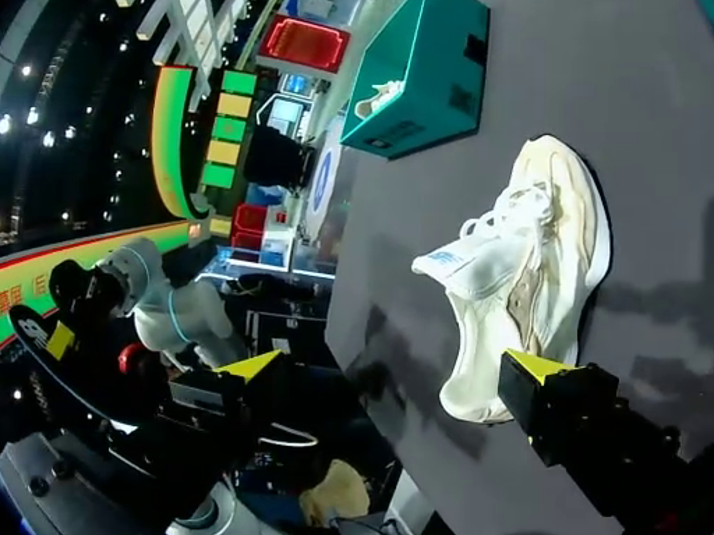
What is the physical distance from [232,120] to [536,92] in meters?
7.58

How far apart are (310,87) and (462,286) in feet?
24.88

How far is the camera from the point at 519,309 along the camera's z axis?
7.35 inches

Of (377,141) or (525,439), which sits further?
(377,141)

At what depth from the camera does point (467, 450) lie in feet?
1.08

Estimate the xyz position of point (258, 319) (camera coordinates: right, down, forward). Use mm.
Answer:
(-947, 503, 2703)

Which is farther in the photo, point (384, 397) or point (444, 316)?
point (384, 397)

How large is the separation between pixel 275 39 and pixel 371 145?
7364mm

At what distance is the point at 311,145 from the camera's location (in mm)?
6428

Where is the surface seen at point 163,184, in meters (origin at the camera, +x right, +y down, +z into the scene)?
(-5.013, -1.981, 6.181)

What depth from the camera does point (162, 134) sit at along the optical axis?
558.0 cm

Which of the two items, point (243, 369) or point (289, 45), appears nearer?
point (243, 369)

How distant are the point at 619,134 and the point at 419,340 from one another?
430 millimetres

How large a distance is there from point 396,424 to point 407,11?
2.796 ft

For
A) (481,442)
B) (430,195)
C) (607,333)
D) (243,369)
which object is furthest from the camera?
(430,195)

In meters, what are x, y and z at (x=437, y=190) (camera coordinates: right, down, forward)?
(0.142, -0.139, 0.503)

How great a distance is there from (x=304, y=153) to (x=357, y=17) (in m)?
3.75

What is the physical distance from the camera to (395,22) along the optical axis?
19.64 inches

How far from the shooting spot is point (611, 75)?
17.4 cm

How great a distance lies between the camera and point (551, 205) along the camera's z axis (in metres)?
0.19

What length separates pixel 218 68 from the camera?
5770mm

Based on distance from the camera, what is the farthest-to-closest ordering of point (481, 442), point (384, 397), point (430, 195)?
point (384, 397) → point (430, 195) → point (481, 442)

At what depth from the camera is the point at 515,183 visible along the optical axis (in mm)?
245
